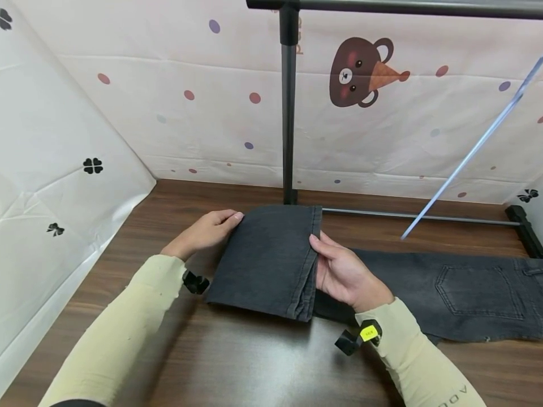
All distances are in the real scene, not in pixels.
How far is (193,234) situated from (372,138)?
39.7cm

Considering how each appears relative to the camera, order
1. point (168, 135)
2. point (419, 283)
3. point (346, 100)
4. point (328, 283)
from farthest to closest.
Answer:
point (168, 135) > point (419, 283) > point (346, 100) > point (328, 283)

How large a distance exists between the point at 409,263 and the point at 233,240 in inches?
14.40

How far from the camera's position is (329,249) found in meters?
0.39

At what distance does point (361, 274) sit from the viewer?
0.36m

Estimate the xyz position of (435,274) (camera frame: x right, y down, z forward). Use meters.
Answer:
(0.332, 0.161, 0.497)

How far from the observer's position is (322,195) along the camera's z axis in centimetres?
69.5

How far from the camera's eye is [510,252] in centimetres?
52.9

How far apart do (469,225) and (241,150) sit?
0.60 metres

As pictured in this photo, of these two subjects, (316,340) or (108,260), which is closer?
(316,340)

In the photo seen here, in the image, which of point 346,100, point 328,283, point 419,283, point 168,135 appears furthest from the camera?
point 168,135

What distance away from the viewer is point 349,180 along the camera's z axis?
0.64 m

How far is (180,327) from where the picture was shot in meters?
0.51

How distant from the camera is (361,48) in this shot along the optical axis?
1.189 ft

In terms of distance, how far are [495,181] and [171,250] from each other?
28.36 inches

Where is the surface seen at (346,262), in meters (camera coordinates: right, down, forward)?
(0.106, 0.094, 0.364)

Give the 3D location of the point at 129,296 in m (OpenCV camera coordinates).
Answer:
(-0.198, 0.146, 0.399)

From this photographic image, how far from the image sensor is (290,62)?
283mm

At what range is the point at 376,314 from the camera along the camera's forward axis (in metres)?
0.35

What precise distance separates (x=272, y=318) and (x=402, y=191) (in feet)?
1.47

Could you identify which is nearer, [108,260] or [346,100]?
[346,100]

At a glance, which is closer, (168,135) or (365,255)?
(365,255)

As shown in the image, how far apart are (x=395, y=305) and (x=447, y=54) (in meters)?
0.42
